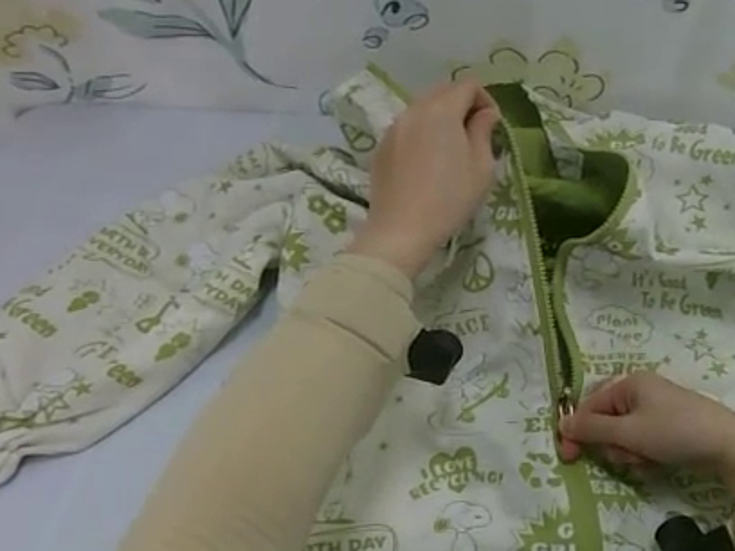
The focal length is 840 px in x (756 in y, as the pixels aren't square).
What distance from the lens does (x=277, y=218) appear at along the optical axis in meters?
0.646

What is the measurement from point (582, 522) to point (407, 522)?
0.352ft

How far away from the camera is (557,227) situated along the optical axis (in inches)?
23.99

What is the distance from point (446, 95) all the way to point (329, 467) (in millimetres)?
250

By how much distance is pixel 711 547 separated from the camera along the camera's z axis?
461 mm

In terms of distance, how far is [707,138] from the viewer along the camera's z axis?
58.7 cm

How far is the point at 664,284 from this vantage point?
1.963 ft

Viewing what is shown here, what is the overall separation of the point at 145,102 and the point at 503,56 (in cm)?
32.5

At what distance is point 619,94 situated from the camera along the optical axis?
710 millimetres

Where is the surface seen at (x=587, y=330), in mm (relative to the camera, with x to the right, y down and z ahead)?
(152, 43, 570)

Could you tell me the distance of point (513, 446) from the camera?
1.720 ft

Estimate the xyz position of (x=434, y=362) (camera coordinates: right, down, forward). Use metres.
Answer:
(0.038, 0.054, 0.468)

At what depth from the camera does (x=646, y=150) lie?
23.51 inches

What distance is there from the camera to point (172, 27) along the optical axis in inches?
28.54

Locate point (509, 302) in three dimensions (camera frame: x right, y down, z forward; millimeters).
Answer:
(93, 20, 549)
